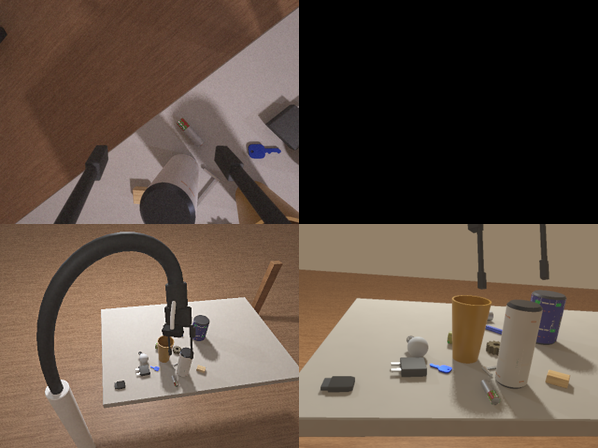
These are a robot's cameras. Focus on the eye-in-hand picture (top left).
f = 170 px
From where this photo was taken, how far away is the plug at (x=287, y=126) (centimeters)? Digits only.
23.0

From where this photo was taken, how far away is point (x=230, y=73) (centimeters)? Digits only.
26.6

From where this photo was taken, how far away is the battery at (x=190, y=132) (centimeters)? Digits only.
26.9

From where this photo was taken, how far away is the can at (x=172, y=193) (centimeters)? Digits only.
15.6

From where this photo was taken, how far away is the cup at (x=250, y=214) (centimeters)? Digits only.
17.1

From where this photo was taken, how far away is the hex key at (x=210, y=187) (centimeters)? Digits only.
26.7

